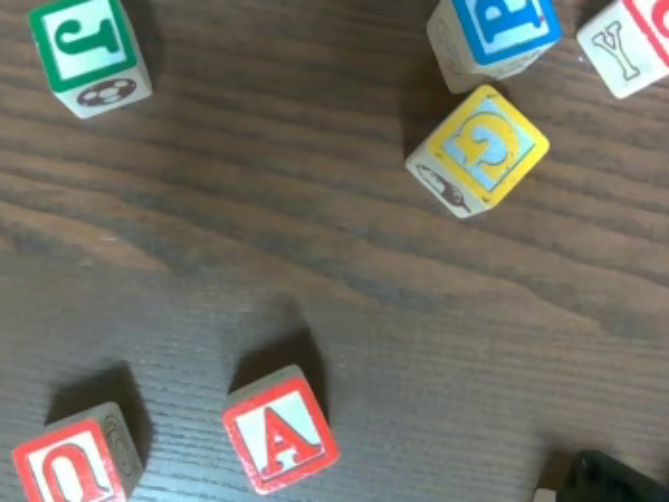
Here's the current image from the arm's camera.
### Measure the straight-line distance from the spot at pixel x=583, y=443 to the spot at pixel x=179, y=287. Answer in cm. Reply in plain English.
From the spot at pixel x=583, y=443 to the spot at pixel x=179, y=287 it is 15.8 centimeters.

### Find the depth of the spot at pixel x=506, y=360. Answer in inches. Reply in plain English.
Measured from the camera, the spot at pixel x=506, y=360 is 9.4 inches away.

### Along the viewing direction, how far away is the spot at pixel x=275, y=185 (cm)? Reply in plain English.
In camera coordinates, the spot at pixel x=275, y=185 has a depth of 23.1 centimeters.

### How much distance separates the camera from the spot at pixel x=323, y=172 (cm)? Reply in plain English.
From the viewpoint of this photo, the spot at pixel x=323, y=172 is 23.4 centimeters away.

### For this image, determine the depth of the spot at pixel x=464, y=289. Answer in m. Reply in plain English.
The spot at pixel x=464, y=289 lies at roughly 0.237 meters from the camera.

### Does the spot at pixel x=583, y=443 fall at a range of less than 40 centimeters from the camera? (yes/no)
yes

